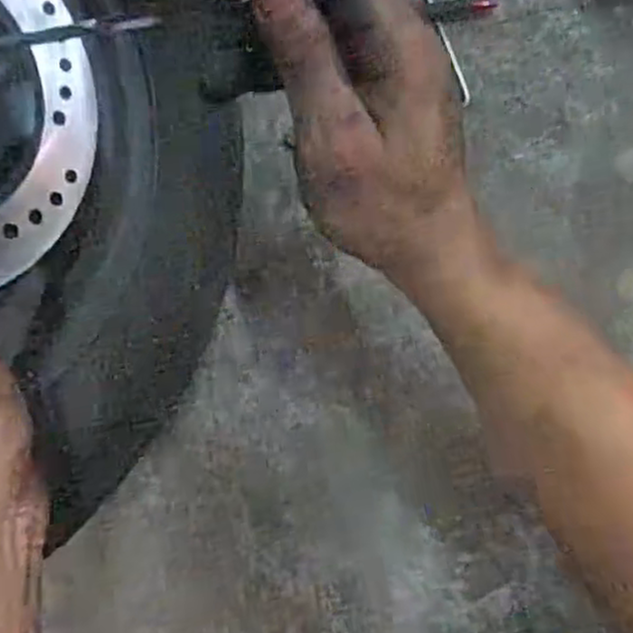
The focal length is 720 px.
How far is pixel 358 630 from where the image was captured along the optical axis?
21.26 inches

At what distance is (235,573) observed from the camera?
21.90 inches

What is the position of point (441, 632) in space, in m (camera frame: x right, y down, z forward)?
(0.087, 0.211, 0.526)

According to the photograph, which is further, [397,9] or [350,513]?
[350,513]

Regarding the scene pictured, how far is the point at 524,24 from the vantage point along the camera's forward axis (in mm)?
486

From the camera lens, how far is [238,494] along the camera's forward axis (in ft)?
1.807

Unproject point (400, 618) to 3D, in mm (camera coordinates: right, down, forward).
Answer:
(60, 204, 535)

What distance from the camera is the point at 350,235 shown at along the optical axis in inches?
9.84

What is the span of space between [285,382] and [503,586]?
0.664ft

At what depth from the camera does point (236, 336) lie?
0.544m

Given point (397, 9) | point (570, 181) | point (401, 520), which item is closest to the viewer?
point (397, 9)

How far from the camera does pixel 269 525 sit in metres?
0.551

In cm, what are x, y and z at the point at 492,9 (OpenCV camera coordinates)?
(12.7, -22.2, 48.8)

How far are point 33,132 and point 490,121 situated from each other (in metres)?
0.310

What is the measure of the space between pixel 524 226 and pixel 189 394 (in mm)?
271

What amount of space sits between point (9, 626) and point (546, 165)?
40.5cm

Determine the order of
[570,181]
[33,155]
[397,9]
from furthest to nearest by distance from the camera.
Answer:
[570,181], [33,155], [397,9]

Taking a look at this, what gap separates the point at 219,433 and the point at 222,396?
2.6 cm

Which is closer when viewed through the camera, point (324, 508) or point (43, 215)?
point (43, 215)

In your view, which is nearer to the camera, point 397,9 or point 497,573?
point 397,9

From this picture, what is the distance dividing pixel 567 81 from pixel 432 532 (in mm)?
332

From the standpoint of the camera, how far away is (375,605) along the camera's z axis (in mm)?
540

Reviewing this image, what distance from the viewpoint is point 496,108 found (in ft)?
1.634
